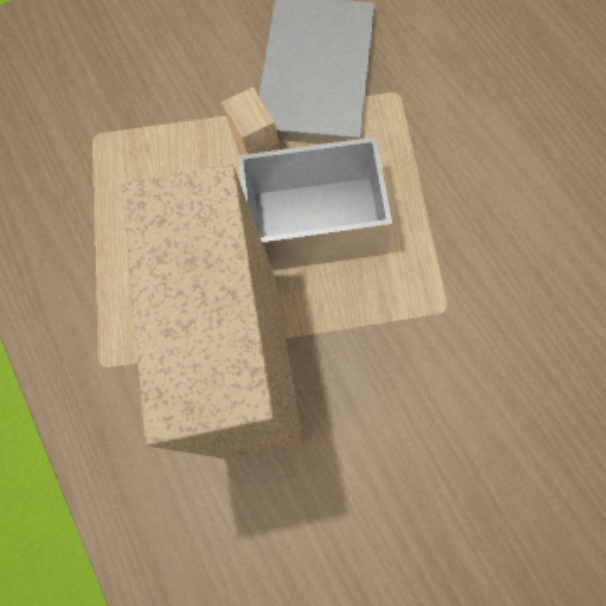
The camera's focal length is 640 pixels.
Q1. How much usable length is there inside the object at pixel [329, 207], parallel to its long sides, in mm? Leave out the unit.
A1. 128

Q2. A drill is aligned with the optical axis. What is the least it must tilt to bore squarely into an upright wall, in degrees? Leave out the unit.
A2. 74

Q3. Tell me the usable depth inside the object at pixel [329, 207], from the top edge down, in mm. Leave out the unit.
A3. 82

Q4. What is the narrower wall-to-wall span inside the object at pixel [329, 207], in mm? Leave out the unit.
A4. 84

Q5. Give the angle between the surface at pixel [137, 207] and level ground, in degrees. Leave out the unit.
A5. 0

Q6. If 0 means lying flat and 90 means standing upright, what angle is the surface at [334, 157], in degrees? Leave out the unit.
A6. 90

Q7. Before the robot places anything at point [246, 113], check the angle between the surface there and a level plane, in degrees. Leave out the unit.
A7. 0

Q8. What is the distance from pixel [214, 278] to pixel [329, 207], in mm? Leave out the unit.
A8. 303

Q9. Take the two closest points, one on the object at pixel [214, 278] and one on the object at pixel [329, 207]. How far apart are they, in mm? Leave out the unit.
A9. 6

